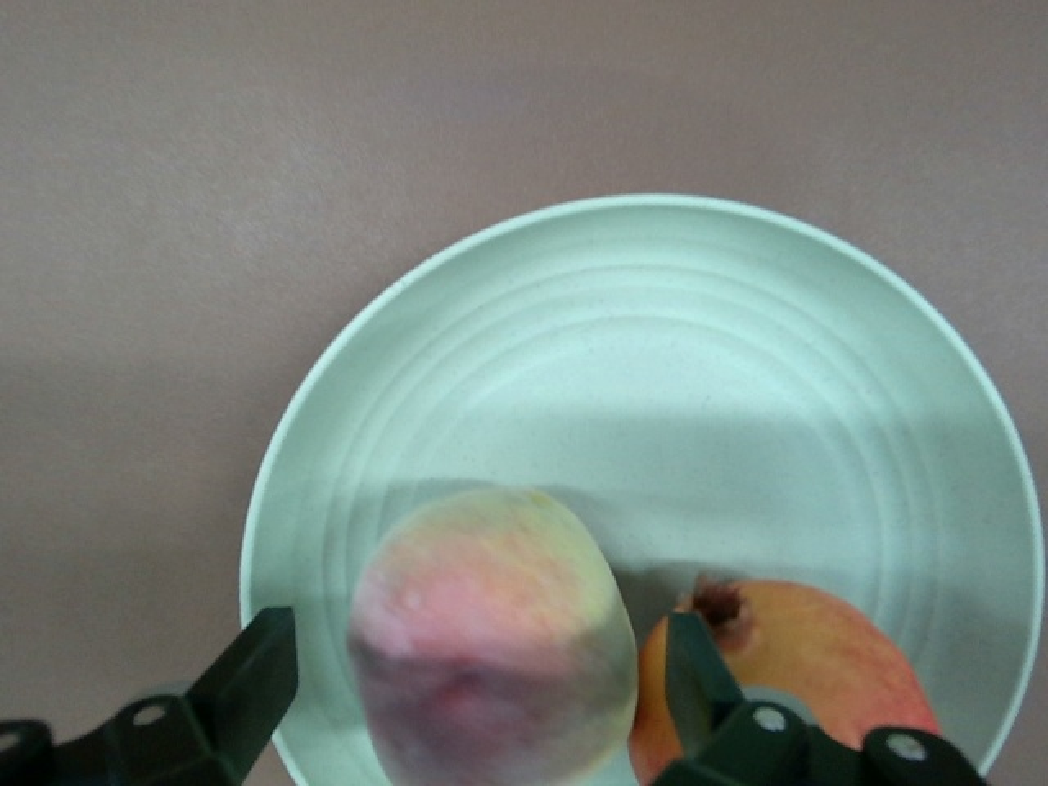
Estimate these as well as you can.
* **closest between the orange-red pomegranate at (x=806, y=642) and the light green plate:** the orange-red pomegranate
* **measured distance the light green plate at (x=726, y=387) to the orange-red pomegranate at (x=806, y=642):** 0.076 m
